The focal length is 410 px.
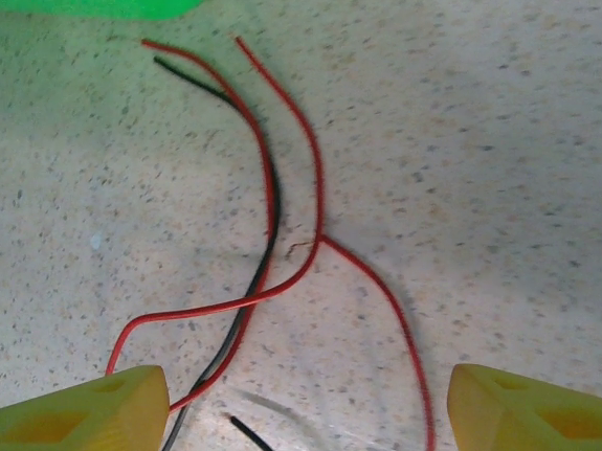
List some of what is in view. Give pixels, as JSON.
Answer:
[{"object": "cables", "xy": [269, 209]}]

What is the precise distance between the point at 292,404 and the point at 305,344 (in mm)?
27

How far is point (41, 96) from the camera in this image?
9.28 inches

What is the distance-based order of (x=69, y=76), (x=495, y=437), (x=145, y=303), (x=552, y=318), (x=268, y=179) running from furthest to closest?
1. (x=69, y=76)
2. (x=145, y=303)
3. (x=268, y=179)
4. (x=552, y=318)
5. (x=495, y=437)

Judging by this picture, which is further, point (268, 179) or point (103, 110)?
point (103, 110)

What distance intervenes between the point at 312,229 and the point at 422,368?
7.2 cm

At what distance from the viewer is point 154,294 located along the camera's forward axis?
0.664ft

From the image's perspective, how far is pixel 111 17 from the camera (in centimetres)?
22.2

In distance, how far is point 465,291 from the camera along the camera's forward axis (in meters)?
0.16

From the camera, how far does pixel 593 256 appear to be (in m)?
0.14

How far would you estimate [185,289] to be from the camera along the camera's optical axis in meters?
0.20

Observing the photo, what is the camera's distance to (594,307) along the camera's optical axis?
0.14 meters

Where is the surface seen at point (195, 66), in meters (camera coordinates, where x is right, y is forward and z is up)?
(-0.052, 0.203, 0.079)

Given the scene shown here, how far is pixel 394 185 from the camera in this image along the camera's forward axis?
6.66 inches

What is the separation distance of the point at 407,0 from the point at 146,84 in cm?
13.3

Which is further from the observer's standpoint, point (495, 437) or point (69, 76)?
point (69, 76)

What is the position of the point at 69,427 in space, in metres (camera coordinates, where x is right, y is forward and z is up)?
(-0.039, 0.068, -0.034)

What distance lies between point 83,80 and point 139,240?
0.321ft
